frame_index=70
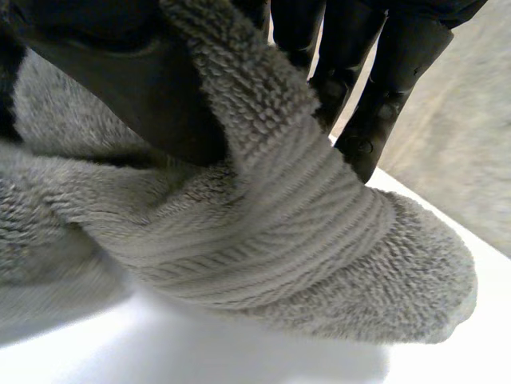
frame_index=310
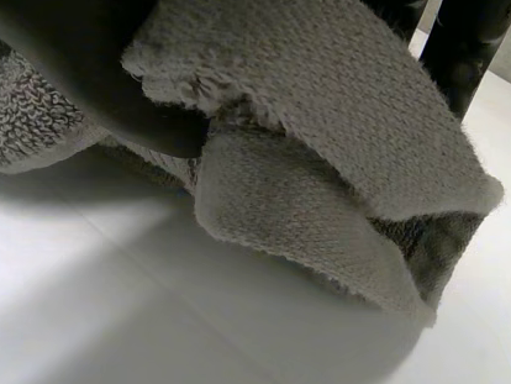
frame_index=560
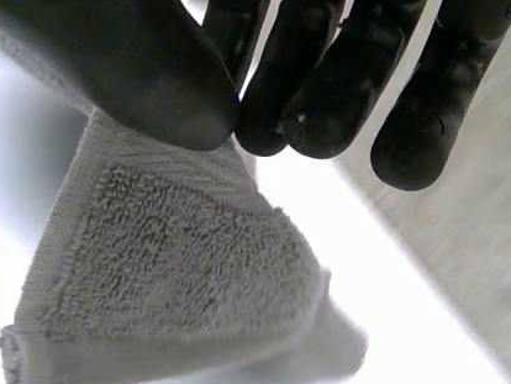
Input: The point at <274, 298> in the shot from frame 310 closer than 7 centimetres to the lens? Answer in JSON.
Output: {"estimate": false}
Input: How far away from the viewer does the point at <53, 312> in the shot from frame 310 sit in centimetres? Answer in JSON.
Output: {"estimate_cm": 13.4}
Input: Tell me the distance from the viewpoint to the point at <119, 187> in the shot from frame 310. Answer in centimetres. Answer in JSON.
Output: {"estimate_cm": 17.9}
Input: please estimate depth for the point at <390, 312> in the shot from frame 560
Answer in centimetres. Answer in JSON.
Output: {"estimate_cm": 54.0}
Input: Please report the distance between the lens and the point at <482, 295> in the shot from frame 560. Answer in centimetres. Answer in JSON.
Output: {"estimate_cm": 59.8}
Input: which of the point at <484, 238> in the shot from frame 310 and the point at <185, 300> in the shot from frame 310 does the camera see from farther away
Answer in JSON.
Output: {"estimate": "point at <484, 238> in the shot from frame 310"}
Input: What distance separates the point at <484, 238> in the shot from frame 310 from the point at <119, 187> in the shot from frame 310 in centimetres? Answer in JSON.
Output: {"estimate_cm": 18.6}
